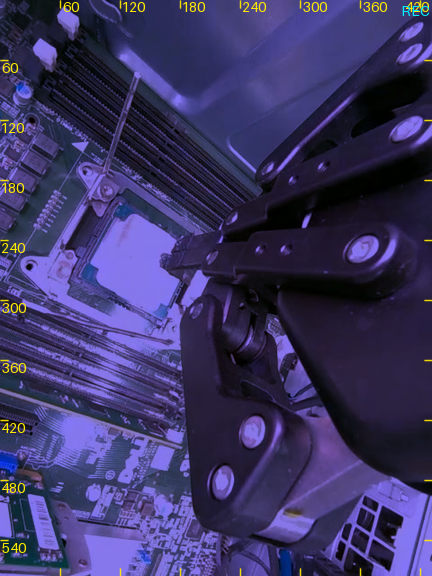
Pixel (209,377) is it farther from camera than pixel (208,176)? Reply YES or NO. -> NO
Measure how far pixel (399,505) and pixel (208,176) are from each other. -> ~24.4 centimetres
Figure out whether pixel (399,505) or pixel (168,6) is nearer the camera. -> pixel (168,6)
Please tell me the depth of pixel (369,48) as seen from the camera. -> ~13.4 centimetres
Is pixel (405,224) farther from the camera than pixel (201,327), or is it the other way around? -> pixel (201,327)
